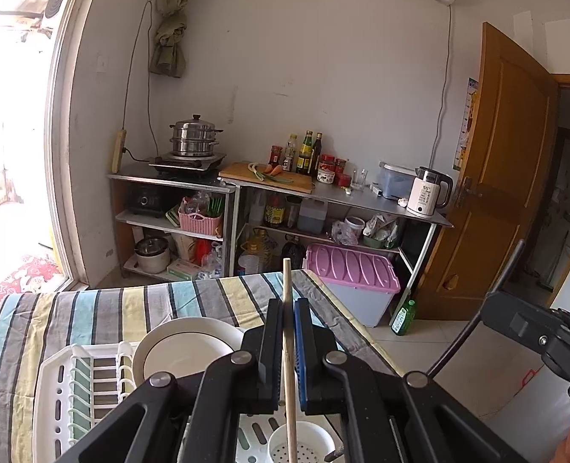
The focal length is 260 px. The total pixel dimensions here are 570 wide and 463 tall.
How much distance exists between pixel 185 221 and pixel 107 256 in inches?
23.09

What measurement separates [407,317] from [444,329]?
437 millimetres

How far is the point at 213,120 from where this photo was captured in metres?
1.486

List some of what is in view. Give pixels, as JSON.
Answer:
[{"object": "wooden chopstick", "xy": [288, 324]}]

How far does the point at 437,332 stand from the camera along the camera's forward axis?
144.4 centimetres

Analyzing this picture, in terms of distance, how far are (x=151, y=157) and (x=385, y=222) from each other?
1.546 metres

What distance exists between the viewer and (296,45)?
4.206ft

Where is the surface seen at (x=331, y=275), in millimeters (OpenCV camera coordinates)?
(242, 225, 1324)

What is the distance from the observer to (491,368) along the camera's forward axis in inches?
44.56

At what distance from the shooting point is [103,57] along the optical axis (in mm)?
805

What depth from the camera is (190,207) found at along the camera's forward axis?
1.271 meters

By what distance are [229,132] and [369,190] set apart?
0.917m

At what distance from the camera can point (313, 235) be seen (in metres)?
1.553

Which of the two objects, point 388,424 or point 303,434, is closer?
point 388,424

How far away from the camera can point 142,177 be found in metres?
1.151

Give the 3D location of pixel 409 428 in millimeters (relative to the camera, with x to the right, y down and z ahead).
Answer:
(35, 55, 52)

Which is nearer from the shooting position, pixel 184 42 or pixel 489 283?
pixel 184 42

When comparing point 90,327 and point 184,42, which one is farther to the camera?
point 184,42
